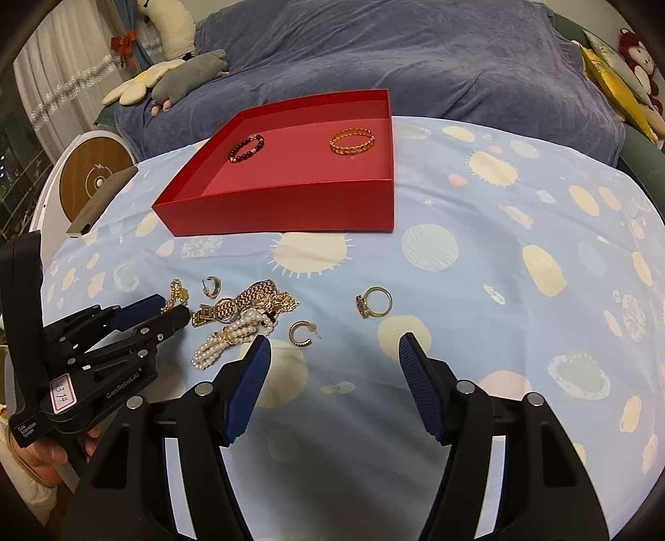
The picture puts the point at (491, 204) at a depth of 20.2 centimetres.
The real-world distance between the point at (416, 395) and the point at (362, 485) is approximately 7.1 centimetres.
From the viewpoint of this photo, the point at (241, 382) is 8.2 centimetres away.
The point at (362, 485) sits 10.3 centimetres from the camera.
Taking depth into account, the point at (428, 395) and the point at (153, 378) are 14.3 centimetres apart.
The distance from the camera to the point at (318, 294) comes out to 17.9 centimetres.
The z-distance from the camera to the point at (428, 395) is 7.9 centimetres.
